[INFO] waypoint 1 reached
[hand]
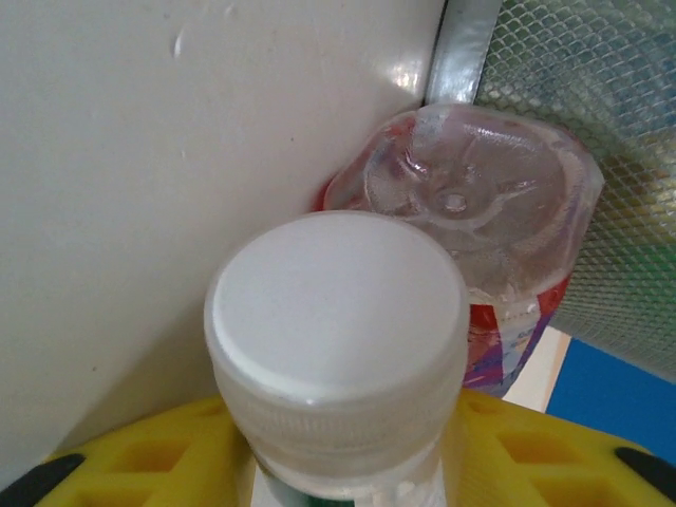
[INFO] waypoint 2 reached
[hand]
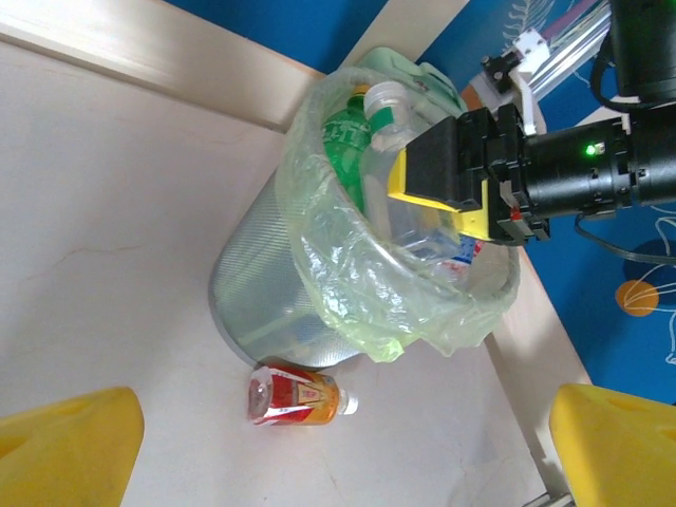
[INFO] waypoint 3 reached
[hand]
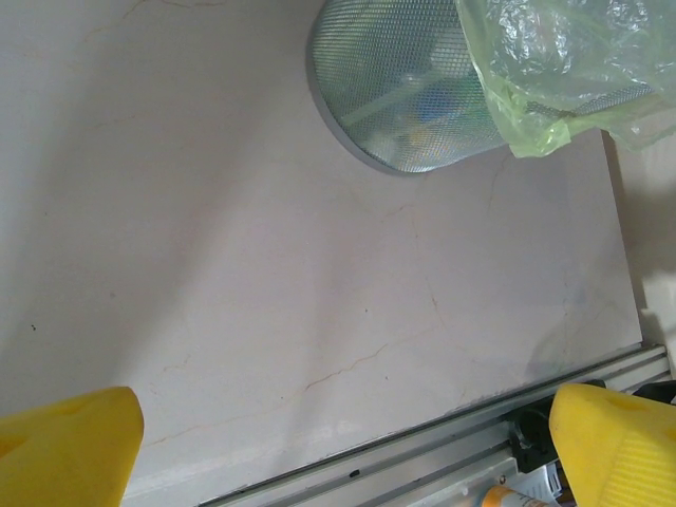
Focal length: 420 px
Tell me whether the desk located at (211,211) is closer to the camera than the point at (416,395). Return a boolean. true
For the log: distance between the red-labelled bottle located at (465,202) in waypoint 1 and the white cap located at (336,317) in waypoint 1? 0.047 m
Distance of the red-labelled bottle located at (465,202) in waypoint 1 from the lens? 0.091 m
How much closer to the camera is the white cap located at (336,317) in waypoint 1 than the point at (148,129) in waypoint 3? 0.270 m
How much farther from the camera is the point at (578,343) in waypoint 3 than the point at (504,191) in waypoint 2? 0.320 m
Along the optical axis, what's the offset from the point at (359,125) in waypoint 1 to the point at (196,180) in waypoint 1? -0.040 m
